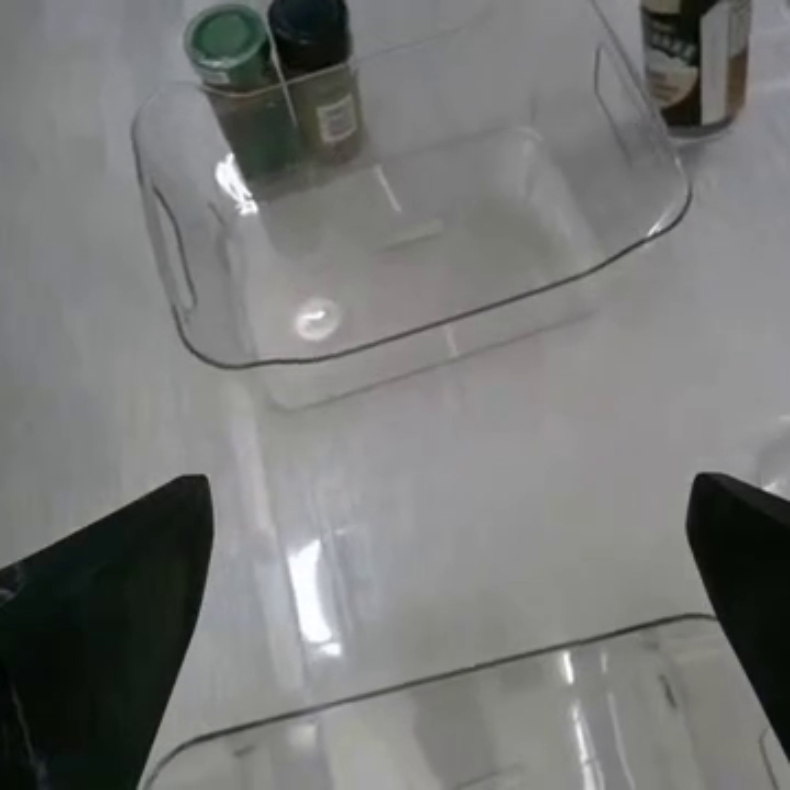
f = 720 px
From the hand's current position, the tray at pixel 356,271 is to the left.
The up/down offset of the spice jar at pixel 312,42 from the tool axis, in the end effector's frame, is 10 centimetres up.
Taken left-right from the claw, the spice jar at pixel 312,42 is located 6 centimetres to the left.
